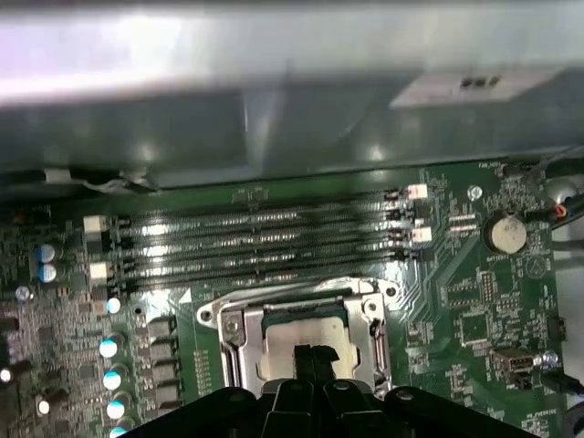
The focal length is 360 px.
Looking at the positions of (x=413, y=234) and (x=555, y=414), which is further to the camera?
(x=555, y=414)

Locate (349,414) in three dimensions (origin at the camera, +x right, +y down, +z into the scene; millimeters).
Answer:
(16, 51, 95)

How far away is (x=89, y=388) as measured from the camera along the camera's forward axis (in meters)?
0.171

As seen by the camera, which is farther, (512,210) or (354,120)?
(512,210)

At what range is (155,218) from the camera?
0.568ft

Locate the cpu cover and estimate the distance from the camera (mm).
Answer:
(233,334), 174 mm

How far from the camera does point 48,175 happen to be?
0.412 ft

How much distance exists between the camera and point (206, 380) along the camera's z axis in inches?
6.98

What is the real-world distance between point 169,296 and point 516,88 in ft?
0.522

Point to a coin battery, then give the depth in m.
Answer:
(504,234), 0.188 m

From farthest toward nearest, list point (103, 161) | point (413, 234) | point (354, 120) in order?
point (413, 234) > point (103, 161) > point (354, 120)

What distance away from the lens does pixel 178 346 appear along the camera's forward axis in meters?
0.176

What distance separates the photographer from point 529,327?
197 millimetres

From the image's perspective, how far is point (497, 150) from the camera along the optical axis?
17.1 centimetres

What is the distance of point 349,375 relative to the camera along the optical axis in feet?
0.585

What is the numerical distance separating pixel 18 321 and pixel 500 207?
24.9 centimetres

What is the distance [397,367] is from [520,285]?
8.2 centimetres

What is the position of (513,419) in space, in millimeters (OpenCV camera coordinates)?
(123, 108, 196)

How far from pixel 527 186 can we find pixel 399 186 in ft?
0.246
